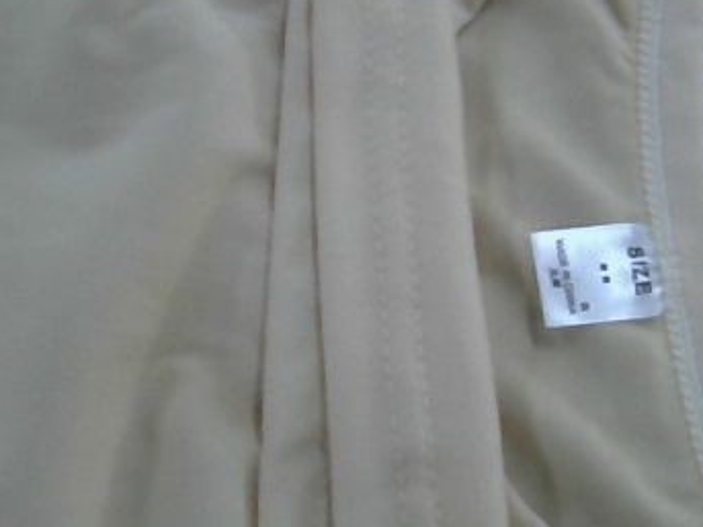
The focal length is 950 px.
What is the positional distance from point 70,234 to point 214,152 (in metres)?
0.03

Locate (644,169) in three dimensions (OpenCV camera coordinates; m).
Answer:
(0.063, -0.020, 0.203)

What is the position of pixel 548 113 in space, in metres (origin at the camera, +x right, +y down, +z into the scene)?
(0.043, -0.032, 0.206)

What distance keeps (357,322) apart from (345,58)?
5.9 cm

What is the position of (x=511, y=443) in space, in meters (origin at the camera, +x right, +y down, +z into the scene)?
(0.032, 0.036, 0.186)

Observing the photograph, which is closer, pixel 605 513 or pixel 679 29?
pixel 605 513

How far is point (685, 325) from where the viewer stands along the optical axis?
0.634 feet

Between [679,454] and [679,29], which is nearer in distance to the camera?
[679,454]

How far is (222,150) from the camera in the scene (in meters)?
0.20

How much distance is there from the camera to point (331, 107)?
20.5 cm

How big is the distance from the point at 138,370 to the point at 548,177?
3.69 inches

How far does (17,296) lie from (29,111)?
4.1 centimetres

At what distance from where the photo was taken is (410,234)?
0.645 feet

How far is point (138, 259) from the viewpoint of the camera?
0.635 feet

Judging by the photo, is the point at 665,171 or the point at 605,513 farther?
the point at 665,171

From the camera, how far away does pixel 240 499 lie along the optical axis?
180mm

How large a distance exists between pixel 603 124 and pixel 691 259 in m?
0.04

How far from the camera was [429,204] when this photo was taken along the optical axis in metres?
0.20

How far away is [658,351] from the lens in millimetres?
191

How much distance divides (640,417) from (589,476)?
16 millimetres

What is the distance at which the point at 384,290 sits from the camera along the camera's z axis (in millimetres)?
193
